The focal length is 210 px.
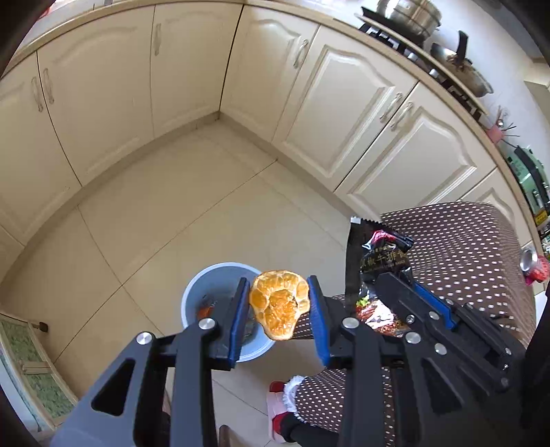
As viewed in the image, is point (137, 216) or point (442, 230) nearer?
point (442, 230)

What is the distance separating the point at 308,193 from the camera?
107.9 centimetres

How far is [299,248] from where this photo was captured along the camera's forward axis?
35.86 inches

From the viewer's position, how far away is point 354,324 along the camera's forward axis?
0.250 ft

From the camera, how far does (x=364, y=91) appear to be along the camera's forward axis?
59.9cm

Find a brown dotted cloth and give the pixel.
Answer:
(464,248)

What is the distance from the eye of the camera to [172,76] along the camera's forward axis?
64.5cm

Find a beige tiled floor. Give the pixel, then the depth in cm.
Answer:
(165, 206), 80.9 cm

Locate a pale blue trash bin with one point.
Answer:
(206,282)

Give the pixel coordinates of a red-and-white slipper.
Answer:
(278,399)

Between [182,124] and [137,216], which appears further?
[182,124]

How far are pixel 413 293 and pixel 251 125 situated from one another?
3.732 ft

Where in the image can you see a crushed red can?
[532,266]

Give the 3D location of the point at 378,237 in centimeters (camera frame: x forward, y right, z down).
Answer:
(13.2, 6.9, 0.5)

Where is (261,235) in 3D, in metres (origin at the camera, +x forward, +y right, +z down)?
(0.886, -0.066, 0.021)

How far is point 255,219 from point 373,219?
1.844 ft

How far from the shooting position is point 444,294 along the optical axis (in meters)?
0.187

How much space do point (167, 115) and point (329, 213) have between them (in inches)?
37.43

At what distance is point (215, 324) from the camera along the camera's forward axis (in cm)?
7.8

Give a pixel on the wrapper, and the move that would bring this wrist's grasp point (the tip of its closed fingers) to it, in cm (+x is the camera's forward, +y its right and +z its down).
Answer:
(378, 251), offset (-0.3, 6.7, -2.1)

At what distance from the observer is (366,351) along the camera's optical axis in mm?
62

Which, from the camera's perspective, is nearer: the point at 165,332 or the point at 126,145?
the point at 165,332

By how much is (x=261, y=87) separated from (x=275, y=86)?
8.2 centimetres
